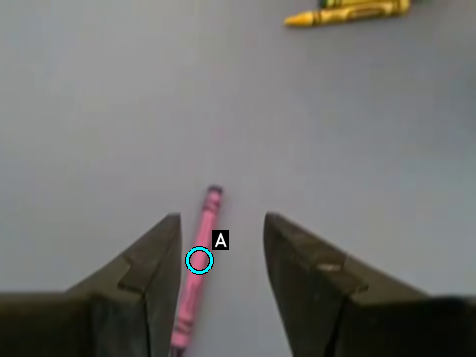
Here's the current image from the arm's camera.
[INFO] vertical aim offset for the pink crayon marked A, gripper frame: Down by 41 mm
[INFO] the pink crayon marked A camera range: 163 mm
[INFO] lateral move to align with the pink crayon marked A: Left by 8 mm
